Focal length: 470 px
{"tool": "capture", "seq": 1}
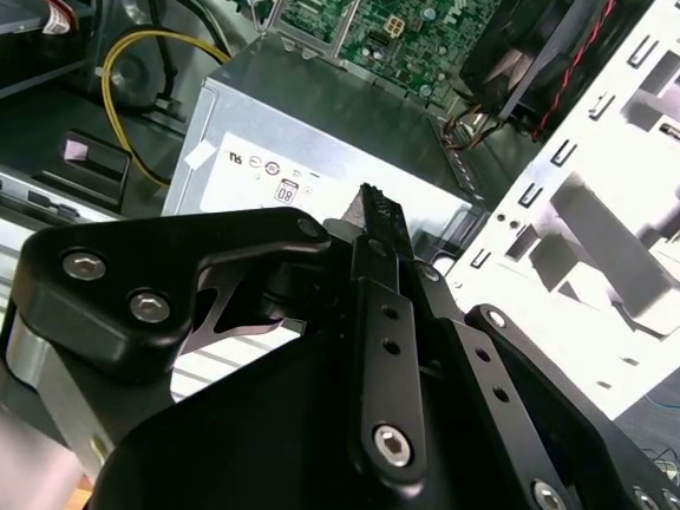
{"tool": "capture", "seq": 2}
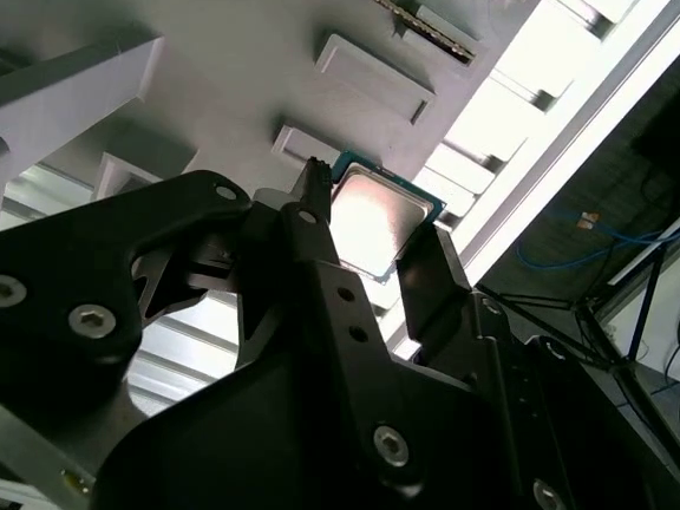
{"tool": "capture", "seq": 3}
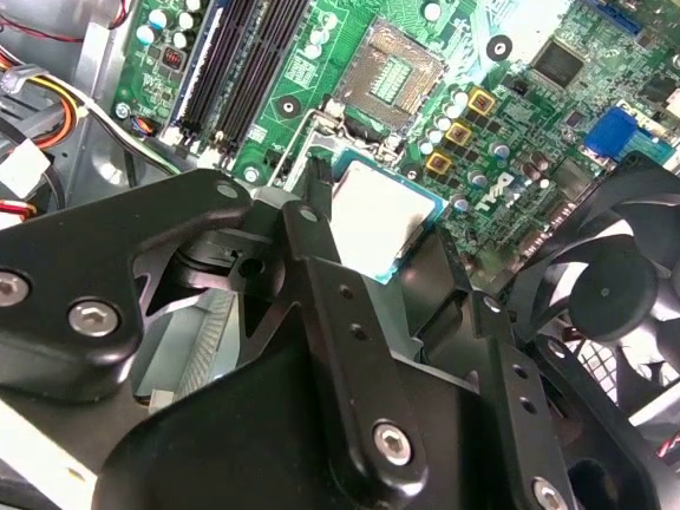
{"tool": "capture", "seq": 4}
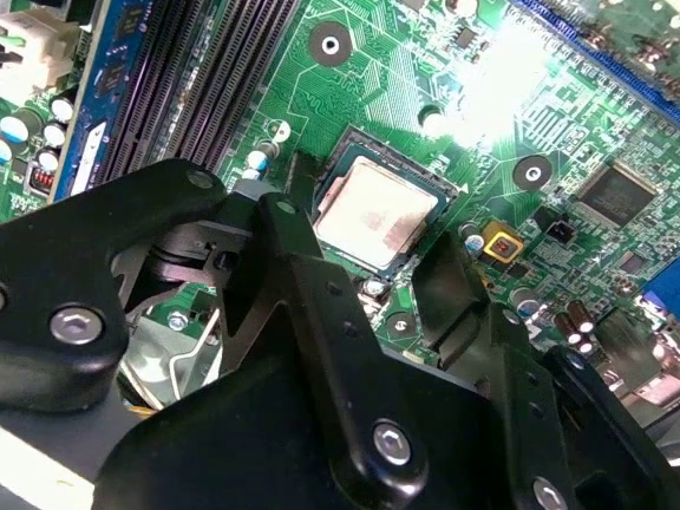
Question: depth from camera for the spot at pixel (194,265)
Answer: 11.3 centimetres

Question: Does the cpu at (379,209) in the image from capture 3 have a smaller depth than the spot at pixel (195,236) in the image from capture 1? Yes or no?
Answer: No

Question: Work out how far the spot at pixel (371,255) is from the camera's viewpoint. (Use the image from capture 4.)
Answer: 16.1 centimetres

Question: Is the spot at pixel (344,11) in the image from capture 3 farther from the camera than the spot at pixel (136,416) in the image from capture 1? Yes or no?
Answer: Yes

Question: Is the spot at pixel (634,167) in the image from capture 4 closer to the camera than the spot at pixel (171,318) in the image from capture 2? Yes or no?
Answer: Yes

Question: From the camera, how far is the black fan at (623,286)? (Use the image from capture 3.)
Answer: 17.1 centimetres

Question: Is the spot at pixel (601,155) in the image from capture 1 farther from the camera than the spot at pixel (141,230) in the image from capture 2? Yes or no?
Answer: Yes

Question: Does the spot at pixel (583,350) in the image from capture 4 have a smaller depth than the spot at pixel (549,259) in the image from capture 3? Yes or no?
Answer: Yes

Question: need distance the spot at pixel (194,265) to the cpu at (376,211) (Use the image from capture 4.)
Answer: 6.3 centimetres

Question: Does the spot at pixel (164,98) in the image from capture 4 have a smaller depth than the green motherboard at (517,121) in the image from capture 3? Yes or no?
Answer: Yes

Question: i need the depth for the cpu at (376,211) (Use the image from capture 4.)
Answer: 15.2 centimetres

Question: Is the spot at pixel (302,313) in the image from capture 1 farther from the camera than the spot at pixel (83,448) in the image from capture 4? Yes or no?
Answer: Yes

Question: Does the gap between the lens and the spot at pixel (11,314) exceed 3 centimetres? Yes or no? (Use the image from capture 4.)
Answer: Yes

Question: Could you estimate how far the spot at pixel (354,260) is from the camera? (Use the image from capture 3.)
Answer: 16.0 centimetres

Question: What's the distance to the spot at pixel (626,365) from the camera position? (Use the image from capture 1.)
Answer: 49.4 centimetres

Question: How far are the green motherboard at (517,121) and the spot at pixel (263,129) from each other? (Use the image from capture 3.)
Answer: 13.1 centimetres

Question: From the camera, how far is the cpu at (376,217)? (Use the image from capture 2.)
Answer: 15.6 centimetres

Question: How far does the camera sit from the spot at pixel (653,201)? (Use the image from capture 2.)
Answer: 121.3 centimetres

